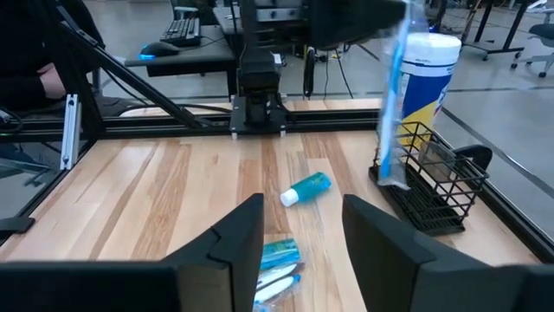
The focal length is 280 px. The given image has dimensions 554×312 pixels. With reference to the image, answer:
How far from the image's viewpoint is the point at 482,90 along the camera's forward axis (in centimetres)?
317.1

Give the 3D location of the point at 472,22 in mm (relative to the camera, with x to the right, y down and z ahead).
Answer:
(3163, -2175, 4493)

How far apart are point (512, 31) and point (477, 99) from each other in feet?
6.560

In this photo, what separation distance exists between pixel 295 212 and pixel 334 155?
181mm

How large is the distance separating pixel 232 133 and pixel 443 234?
0.431 metres

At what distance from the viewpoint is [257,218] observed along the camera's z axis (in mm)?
85

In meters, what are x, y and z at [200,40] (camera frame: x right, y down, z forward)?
(-0.293, -0.446, 1.073)

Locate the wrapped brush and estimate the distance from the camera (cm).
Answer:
[394, 103], 23.3 cm

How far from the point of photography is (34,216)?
0.431m

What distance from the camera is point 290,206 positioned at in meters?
0.451

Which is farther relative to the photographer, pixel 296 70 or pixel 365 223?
pixel 296 70

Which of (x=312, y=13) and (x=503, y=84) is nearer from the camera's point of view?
(x=312, y=13)

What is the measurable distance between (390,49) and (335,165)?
335 millimetres

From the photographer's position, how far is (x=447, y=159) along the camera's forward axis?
408 mm

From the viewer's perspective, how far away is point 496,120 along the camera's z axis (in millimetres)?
2585

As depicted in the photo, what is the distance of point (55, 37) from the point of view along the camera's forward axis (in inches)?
19.59

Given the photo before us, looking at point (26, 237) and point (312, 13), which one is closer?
point (312, 13)

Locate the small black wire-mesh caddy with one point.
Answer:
(433, 177)

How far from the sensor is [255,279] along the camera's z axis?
0.090m
